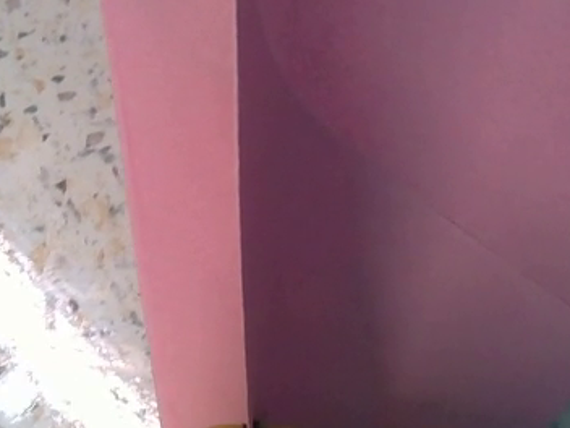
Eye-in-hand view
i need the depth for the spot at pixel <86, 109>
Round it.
Depth: 11 cm.
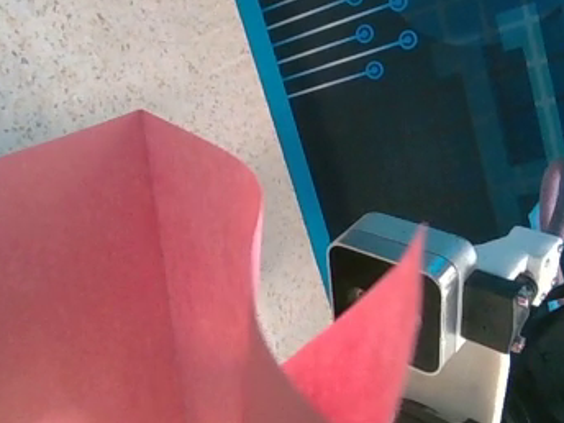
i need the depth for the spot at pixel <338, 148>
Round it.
Depth: 69 cm.
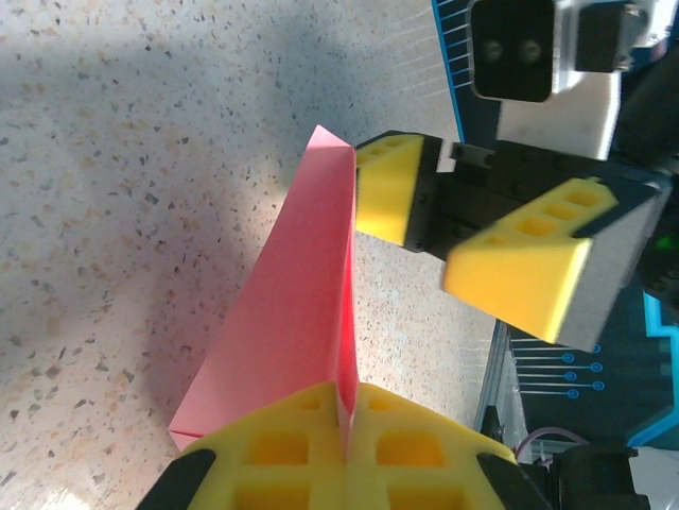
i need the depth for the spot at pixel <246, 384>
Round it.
Depth: 12 cm.
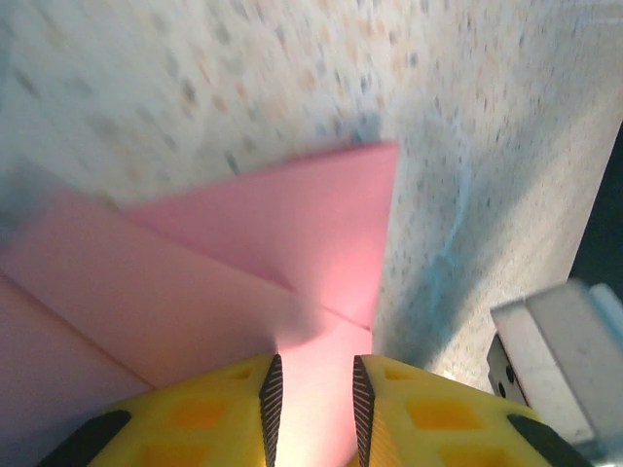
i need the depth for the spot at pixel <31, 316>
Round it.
Depth: 5 cm.
